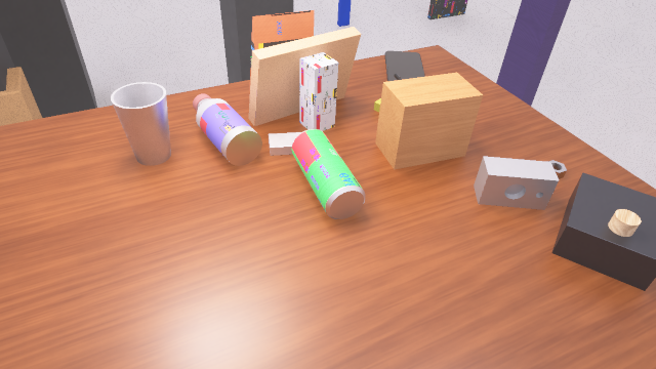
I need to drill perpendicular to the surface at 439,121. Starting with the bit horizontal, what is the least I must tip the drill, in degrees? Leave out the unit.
0
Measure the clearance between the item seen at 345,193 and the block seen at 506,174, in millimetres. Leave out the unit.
154
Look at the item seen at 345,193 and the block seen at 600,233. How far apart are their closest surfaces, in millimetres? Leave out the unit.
228
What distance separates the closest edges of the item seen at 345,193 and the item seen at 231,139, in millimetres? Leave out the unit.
43
